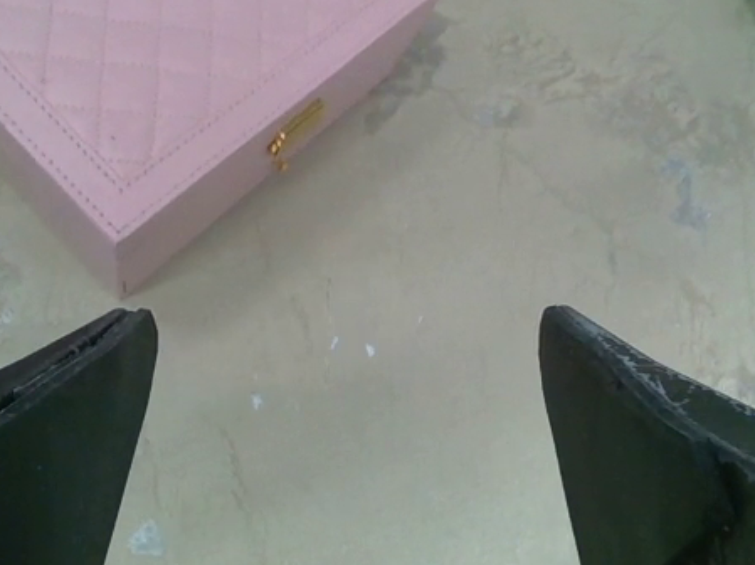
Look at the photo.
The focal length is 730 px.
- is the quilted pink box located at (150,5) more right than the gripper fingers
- no
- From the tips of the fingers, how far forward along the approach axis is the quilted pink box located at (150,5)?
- Estimated 0.212 meters.
